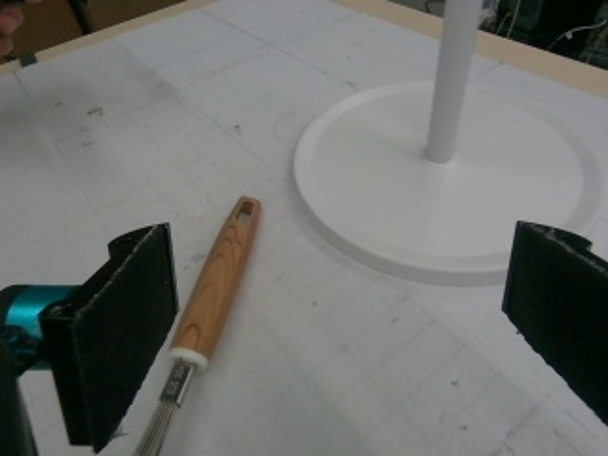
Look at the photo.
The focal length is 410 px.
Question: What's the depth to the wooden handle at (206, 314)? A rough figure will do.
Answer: 21 cm.

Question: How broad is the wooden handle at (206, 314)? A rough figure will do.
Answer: 2 cm.

